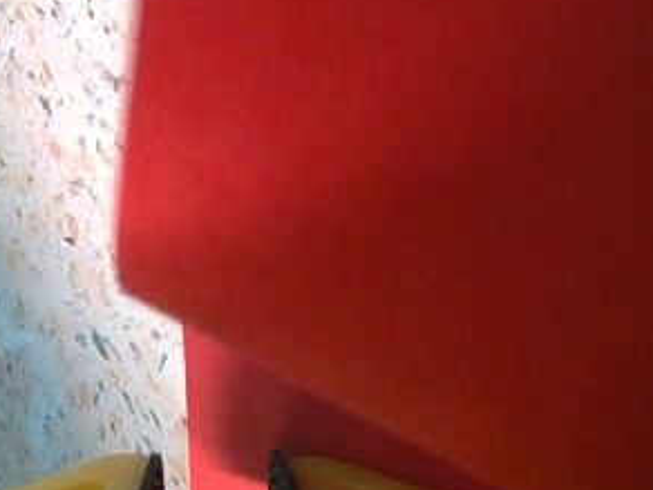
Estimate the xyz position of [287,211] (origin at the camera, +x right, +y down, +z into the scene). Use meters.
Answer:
(-0.004, -0.003, 0.081)

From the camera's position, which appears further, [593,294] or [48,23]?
[48,23]

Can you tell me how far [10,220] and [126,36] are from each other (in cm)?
5.5

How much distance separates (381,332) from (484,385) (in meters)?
0.010

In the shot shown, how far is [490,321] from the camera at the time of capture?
70 mm

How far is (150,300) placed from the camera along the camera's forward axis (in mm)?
108

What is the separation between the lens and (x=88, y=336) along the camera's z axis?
0.433 ft

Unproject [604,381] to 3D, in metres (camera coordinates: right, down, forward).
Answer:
(0.019, 0.009, 0.066)

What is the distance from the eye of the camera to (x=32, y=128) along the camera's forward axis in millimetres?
124

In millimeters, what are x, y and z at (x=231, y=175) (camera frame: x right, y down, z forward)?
(-9, -7, 86)

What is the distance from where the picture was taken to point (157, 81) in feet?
0.294

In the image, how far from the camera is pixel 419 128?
68 millimetres

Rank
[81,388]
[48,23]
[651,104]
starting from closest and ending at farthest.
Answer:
[651,104], [48,23], [81,388]

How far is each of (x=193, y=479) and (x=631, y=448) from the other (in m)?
0.060

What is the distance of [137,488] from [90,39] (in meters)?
0.055

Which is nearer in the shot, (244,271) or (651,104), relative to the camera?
(651,104)

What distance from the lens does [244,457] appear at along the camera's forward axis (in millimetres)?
100

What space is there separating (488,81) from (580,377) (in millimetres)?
22

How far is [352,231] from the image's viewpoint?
0.076 m

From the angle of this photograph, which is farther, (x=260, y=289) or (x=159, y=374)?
(x=159, y=374)

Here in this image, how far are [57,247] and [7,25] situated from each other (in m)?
0.034

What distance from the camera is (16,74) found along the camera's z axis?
0.122 meters

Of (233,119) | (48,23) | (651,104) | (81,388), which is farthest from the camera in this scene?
(81,388)
